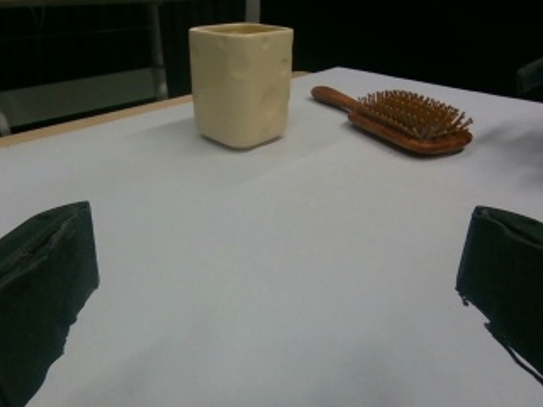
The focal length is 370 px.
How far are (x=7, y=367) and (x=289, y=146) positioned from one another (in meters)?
0.35

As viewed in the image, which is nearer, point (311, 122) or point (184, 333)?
point (184, 333)

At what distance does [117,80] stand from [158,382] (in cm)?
181.2

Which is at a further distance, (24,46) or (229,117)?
(24,46)

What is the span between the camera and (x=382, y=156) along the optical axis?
0.38 metres

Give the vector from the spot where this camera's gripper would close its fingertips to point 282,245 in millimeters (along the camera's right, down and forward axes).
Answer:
(6, 20, 135)

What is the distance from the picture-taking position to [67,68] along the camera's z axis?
1.64 meters

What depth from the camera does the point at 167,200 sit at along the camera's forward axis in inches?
11.43

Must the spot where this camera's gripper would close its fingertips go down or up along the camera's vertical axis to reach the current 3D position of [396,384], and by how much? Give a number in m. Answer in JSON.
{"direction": "down", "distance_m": 0.072}

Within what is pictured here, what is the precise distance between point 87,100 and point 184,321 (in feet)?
5.78

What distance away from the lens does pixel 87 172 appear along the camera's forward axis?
327 mm

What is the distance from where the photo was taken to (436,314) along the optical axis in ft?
0.67

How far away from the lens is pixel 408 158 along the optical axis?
37.8 cm

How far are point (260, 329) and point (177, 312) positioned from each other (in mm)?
45

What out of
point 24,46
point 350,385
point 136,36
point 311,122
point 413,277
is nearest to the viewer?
point 350,385

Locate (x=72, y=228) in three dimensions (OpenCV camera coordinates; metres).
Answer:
(-0.043, 0.005, 0.077)

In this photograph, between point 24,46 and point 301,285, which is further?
point 24,46

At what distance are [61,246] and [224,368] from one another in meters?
0.12

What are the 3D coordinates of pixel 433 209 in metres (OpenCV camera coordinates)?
(0.125, 0.005, 0.295)

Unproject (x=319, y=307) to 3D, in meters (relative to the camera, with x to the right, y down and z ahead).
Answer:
(0.026, 0.057, 0.203)

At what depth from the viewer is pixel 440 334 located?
19.1 centimetres

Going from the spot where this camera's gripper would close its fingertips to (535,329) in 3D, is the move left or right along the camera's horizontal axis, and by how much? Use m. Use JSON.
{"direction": "right", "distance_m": 0.049}

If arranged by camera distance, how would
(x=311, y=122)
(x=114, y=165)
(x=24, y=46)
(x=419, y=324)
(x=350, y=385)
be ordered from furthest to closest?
(x=24, y=46)
(x=311, y=122)
(x=114, y=165)
(x=419, y=324)
(x=350, y=385)

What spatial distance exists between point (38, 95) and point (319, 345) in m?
1.75

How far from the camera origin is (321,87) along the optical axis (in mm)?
536

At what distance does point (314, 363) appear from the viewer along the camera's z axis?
0.566ft

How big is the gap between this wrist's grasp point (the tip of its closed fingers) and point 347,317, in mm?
106
